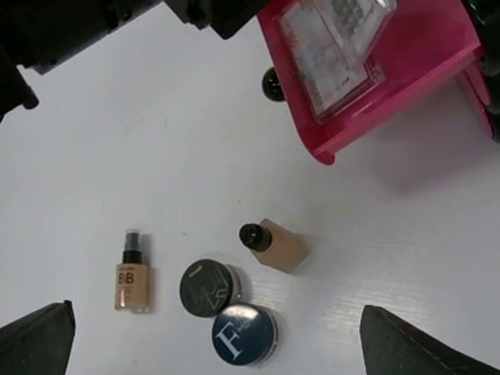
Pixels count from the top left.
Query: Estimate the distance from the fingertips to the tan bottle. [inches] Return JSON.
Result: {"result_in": 17.5}
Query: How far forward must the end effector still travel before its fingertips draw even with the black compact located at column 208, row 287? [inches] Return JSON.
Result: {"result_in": 9.2}
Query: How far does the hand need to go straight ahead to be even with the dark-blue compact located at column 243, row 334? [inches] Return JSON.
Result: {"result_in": 7.1}
